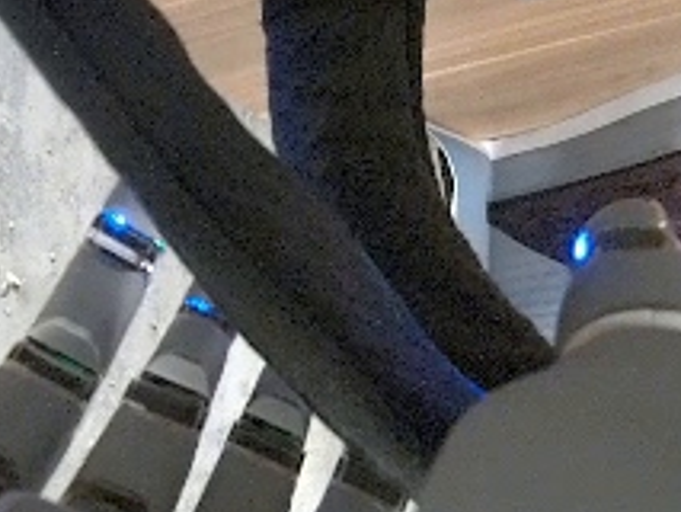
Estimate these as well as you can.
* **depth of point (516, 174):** 663 millimetres
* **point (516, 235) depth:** 649 millimetres
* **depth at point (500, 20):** 462 millimetres
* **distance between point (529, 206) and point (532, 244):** 33 millimetres
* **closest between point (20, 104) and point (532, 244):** point (20, 104)
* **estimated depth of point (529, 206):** 646 millimetres
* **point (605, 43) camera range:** 508 millimetres
